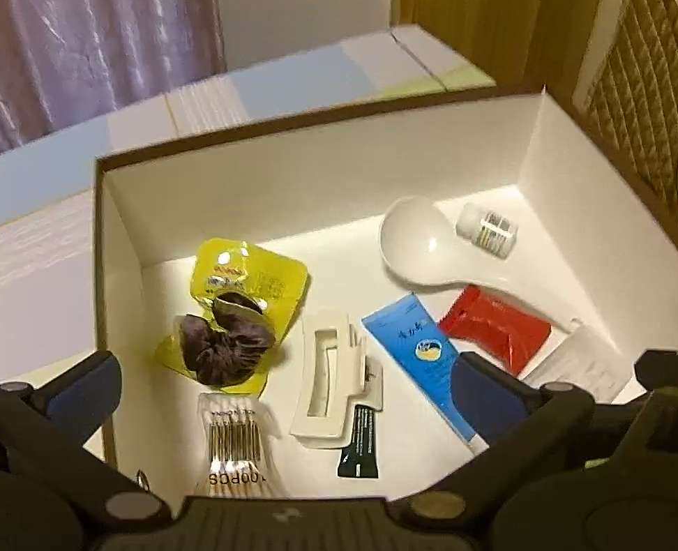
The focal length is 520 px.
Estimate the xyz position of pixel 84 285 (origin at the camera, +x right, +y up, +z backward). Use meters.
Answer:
(-0.203, -0.011, -0.381)

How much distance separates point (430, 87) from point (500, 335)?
0.32m

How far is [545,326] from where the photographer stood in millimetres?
351

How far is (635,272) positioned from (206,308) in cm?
30.0

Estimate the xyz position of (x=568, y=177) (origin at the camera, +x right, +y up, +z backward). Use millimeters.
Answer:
(181, 73, -375)

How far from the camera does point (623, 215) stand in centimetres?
32.3

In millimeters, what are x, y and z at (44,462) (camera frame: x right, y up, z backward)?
(-43, -29, -66)

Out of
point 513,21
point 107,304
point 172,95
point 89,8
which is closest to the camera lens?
point 107,304

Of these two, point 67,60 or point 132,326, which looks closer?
point 132,326

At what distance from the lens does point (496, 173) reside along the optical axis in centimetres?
43.1

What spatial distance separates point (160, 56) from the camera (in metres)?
1.32

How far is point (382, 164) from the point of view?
38.3 centimetres

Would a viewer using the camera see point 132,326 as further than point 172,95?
No

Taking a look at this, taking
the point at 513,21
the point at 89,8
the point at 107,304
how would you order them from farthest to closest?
the point at 89,8 → the point at 513,21 → the point at 107,304

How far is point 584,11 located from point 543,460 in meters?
0.99

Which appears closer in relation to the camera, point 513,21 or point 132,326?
point 132,326

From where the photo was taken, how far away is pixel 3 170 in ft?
1.51

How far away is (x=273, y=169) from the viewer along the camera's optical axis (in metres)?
0.35

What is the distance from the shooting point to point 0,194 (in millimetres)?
439

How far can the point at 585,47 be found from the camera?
887mm

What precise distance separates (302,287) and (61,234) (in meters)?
0.23

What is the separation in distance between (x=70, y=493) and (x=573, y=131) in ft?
1.26

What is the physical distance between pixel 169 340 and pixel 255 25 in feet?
3.10
